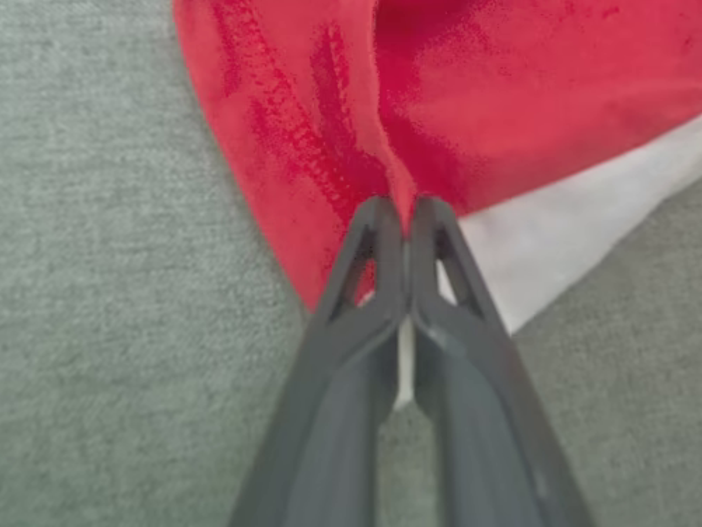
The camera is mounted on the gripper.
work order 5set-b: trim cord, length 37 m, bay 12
**Camera distance of the point at x=691, y=449 (m)?**
0.121 m

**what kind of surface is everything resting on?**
it's a plain grey surface with a woven, fabric-like texture.

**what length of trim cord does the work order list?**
the work order lists 37 m of trim cord.

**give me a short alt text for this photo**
a dark grey gripper pinching a fold of red fabric, with some white fabric beside it.

**depth of the point at x=149, y=16
[m]**
0.122 m

**How far back from the lens is the point at x=582, y=449 (m)?**
0.116 m

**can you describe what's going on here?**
a dark two-fingered gripper reaches in from the bottom and has a fold of red cloth between its tips. the red cloth has visible stitching and a white section next to it, and it's lying on a grey textured surface.

**Give the depth of the point near x=349, y=86 relative to the camera. [m]**
0.122 m

